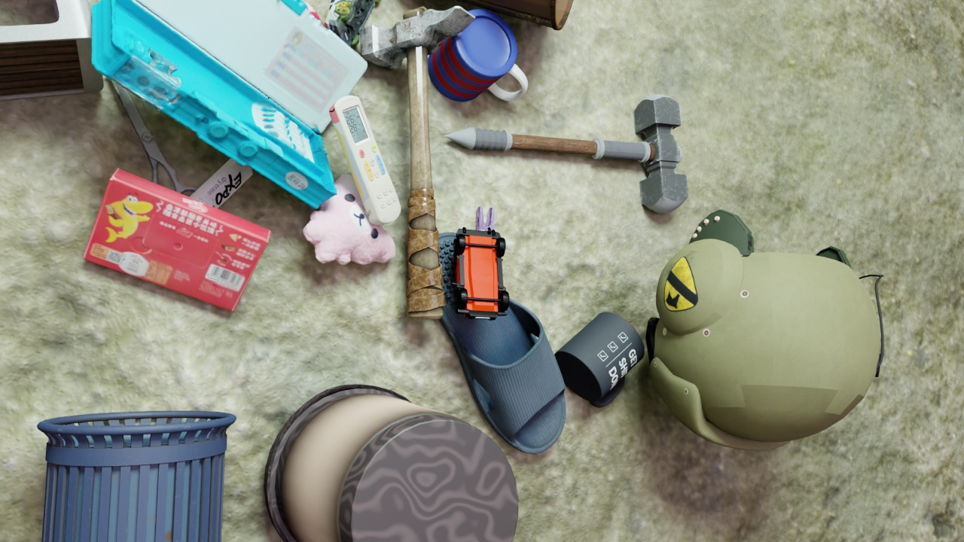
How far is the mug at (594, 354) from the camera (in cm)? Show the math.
Edges: (569, 389), (632, 325)
True size parallel to the image plane ≈ 10.3 cm
Size in the image = √((632 - 569)² + (389 - 325)²) = 90 px
Focal length ≈ 690 px
Distance = focal length · true size / size in the image = 690 · 10.3 / 90 = 79.0 cm
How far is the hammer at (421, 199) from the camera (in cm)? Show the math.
Edges: (443, 9), (411, 316)
True size parallel to the image plane ≈ 31.4 cm
Size in the image = √((443 - 411)² + (316 - 9)²) = 309 px
Distance = focal length · true size / size in the image = 690 · 31.4 / 309 = 70.1 cm
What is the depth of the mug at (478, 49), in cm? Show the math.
Edges: (428, 74), (525, 74)
True size parallel to the image plane ≈ 10.7 cm
Size in the image = 525 - 428 = 97 px
Distance = focal length · true size / size in the image = 690 · 10.7 / 97 = 76.1 cm
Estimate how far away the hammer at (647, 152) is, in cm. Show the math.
Edges: (452, 140), (677, 102)
True size parallel to the image plane ≈ 27.5 cm
Size in the image = √((677 - 452)² + (140 - 102)²) = 228 px
Distance = focal length · true size / size in the image = 690 · 27.5 / 228 = 83.2 cm
